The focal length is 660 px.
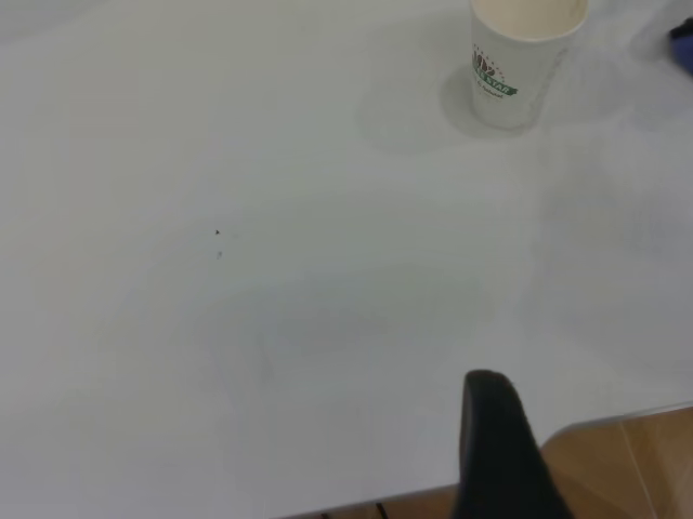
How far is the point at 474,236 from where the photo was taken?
21.27 inches

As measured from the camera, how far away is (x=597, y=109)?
1.933 feet

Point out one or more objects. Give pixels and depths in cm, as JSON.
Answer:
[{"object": "table", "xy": [272, 271], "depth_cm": 53.6}]

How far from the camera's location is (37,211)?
0.574 m

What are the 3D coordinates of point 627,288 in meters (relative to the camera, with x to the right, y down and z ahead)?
(0.209, 0.016, 0.512)

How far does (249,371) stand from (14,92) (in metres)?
0.372

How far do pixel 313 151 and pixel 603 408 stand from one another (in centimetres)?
31.5

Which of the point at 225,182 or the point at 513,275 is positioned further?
the point at 225,182

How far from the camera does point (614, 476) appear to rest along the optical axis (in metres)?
1.263

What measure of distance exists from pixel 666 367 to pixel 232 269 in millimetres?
336

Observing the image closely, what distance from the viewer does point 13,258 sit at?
0.554 metres

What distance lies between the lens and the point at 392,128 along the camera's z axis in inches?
23.36

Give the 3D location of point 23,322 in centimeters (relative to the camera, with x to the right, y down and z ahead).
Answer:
(-26.0, 4.4, 52.8)

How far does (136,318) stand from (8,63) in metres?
0.320

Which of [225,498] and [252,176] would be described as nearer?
[225,498]

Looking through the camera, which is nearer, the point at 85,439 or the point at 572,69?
the point at 85,439

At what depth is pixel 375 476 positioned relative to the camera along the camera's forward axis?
461 millimetres

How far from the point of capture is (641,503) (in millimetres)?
1240
